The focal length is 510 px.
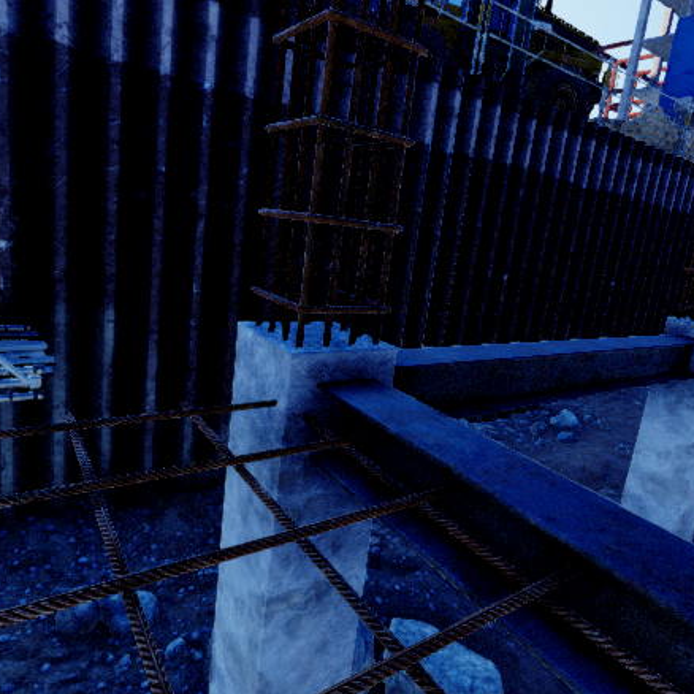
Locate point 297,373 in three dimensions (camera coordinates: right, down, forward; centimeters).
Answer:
(-22, 11, 227)

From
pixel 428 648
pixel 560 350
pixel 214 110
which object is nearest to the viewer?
pixel 428 648

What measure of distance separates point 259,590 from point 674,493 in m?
5.04

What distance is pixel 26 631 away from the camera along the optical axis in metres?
4.93

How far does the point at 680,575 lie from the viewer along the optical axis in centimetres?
124

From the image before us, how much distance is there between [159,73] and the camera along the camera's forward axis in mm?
5544

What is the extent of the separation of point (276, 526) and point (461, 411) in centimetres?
143

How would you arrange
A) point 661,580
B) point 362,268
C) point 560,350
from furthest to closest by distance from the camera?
1. point 560,350
2. point 362,268
3. point 661,580

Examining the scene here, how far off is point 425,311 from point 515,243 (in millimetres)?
2653

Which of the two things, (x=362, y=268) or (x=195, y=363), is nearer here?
(x=362, y=268)

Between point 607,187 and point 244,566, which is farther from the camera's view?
point 607,187

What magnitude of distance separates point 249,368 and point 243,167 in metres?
4.50

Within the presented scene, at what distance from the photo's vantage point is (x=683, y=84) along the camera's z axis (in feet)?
125

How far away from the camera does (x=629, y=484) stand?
5.98 meters

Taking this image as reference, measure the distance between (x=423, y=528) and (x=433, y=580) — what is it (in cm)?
491

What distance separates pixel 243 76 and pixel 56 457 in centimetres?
505

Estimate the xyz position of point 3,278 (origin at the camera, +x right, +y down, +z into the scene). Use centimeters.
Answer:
(-354, -72, 528)

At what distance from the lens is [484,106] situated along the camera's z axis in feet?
27.8

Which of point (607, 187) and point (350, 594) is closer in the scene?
point (350, 594)

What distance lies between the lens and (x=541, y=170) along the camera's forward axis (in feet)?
31.2

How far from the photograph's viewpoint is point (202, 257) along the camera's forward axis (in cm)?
635

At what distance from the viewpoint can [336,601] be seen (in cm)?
281

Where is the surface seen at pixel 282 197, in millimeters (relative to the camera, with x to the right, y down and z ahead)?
(-305, -717, 2395)
